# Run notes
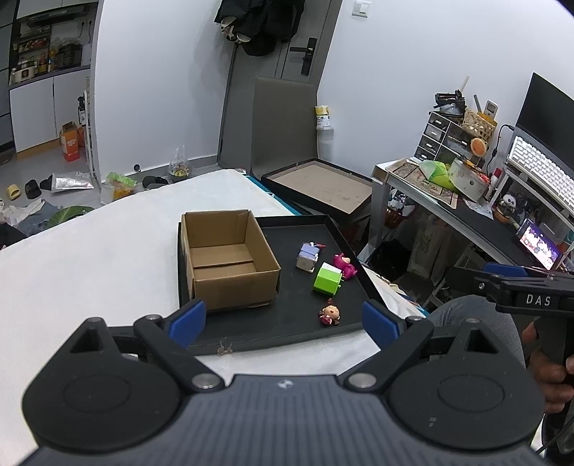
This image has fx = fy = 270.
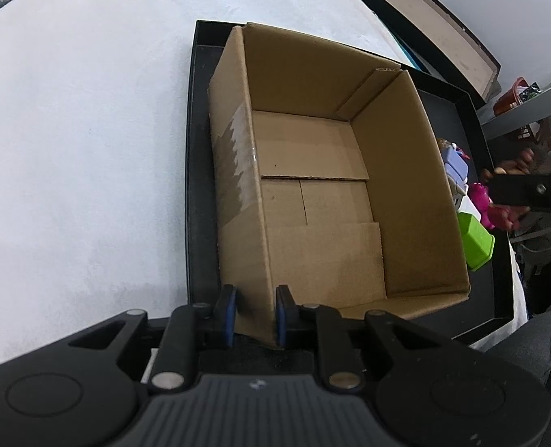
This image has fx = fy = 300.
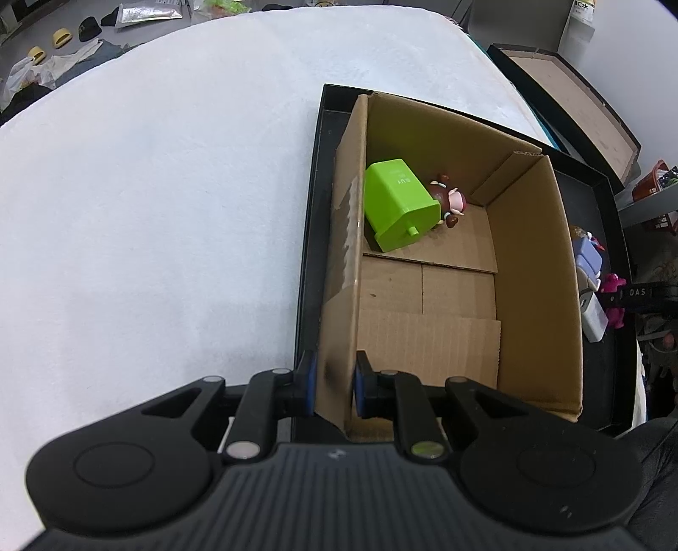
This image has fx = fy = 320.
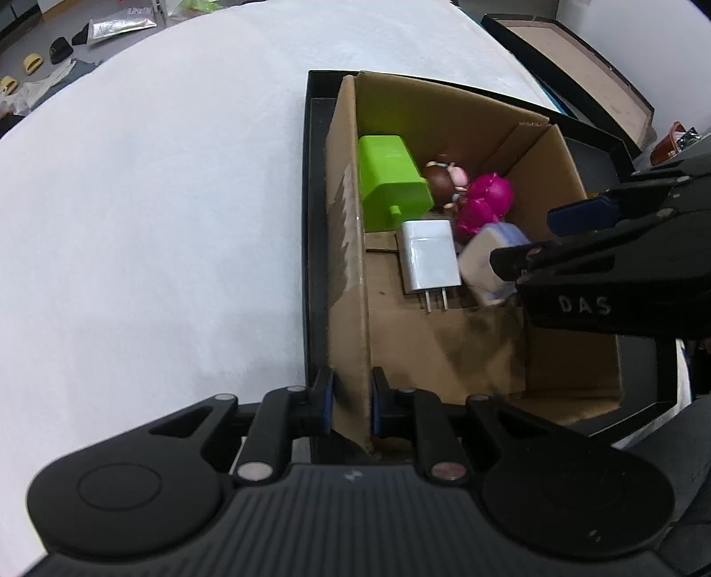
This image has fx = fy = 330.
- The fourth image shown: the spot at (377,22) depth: 329 millimeters
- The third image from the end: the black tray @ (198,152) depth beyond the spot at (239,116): 84 millimeters
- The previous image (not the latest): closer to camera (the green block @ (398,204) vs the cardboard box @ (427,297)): the green block
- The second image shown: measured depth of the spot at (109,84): 235 millimeters
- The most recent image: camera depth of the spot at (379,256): 237 millimeters
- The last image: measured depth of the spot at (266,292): 228 millimeters
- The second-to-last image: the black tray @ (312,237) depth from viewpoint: 250 millimeters
